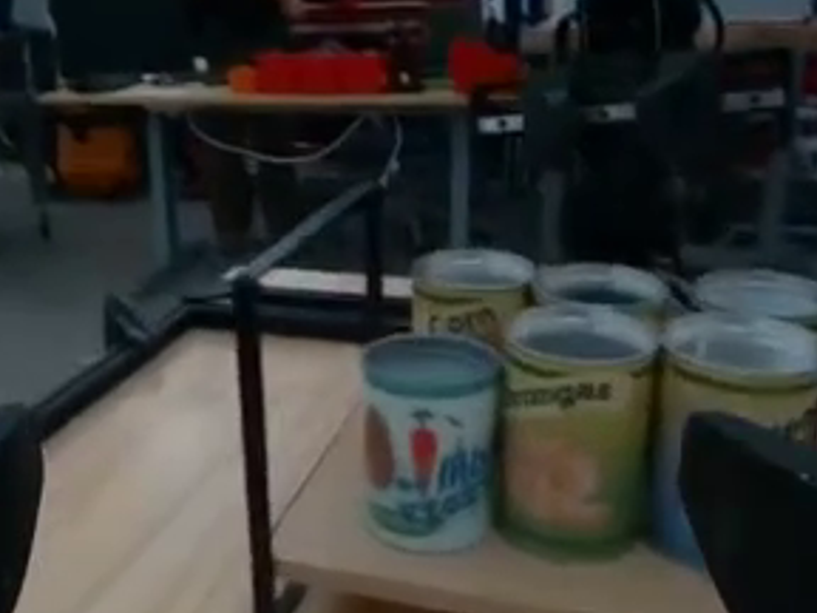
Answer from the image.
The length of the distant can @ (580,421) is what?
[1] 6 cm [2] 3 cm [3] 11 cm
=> 3
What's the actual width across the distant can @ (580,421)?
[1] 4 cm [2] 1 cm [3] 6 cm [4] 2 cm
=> 3
